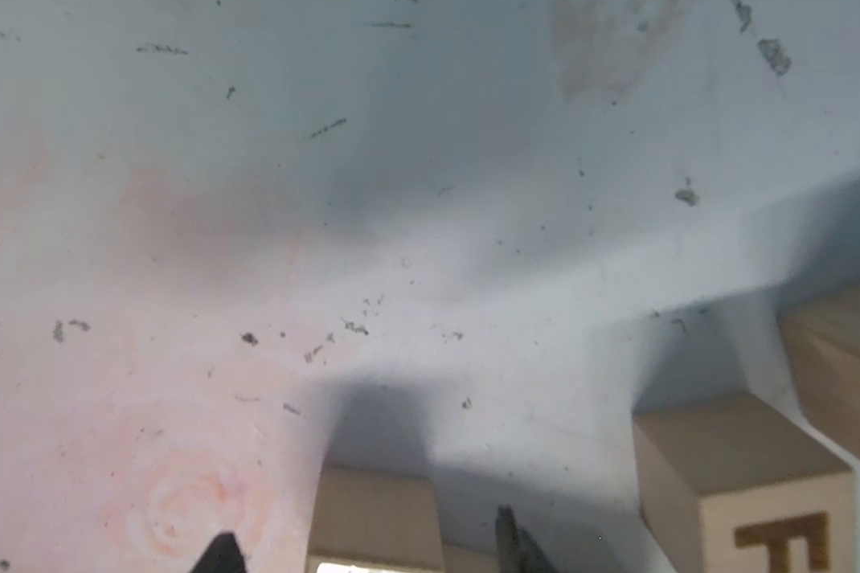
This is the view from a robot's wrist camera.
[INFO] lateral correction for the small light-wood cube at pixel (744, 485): Right.
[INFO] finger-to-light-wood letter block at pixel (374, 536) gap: 29 mm.
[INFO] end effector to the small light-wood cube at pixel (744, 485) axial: 15 mm.
